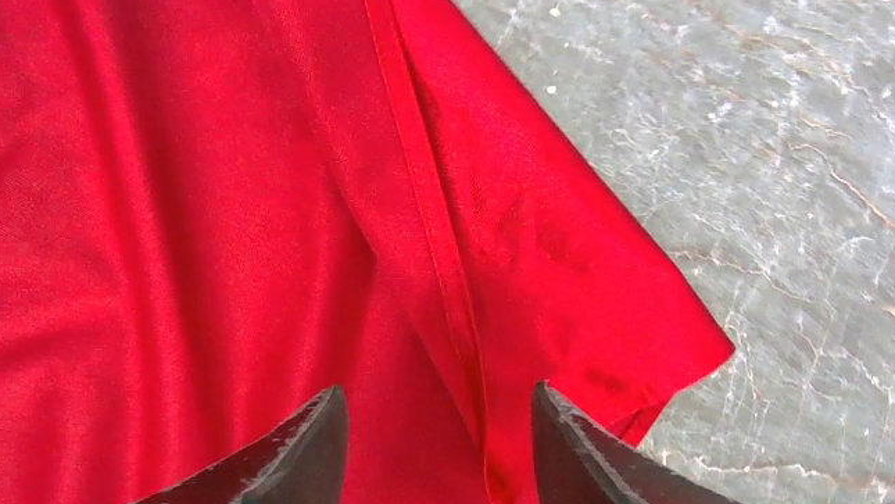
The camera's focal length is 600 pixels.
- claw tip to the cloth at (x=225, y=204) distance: 9.2cm
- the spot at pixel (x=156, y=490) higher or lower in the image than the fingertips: lower
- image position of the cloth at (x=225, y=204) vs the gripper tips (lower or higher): higher
